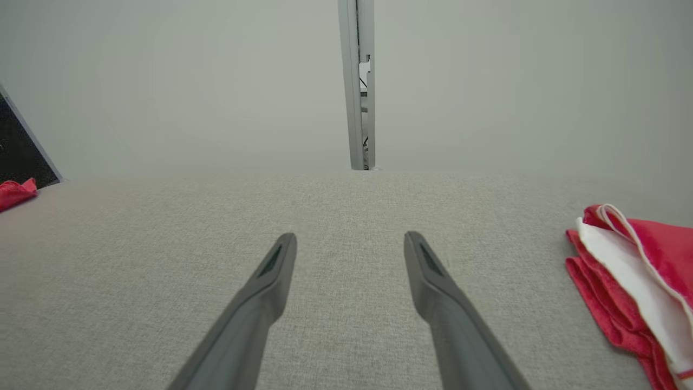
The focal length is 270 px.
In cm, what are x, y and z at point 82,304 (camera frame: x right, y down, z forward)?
(-22.1, 7.5, 21.6)

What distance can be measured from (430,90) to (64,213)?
2.277 ft

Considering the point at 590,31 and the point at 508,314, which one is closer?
the point at 508,314

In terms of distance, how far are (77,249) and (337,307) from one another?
0.30m

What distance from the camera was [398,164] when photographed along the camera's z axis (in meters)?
0.71

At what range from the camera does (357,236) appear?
263mm

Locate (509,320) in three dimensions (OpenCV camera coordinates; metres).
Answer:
(0.114, 0.073, 0.182)

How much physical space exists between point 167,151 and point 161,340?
2.397ft

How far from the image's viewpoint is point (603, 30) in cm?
48.0

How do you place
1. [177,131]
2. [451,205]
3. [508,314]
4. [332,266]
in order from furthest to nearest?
[177,131]
[451,205]
[332,266]
[508,314]

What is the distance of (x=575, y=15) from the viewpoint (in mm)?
478

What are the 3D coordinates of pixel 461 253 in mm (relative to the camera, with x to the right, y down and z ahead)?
(103, 34, 237)

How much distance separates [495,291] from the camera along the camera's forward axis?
20.2cm

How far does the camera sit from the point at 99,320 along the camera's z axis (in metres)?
0.20

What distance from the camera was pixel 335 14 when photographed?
21.35 inches

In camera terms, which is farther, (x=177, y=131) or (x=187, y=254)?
(x=177, y=131)

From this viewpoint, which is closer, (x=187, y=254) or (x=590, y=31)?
(x=187, y=254)

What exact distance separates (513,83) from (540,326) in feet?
1.88

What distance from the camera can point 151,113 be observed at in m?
0.70

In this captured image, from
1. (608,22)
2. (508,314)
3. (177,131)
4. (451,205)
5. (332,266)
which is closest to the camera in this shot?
(508,314)

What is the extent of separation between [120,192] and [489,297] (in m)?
0.53

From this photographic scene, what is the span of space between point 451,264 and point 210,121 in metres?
0.70

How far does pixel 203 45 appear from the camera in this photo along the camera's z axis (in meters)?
0.59
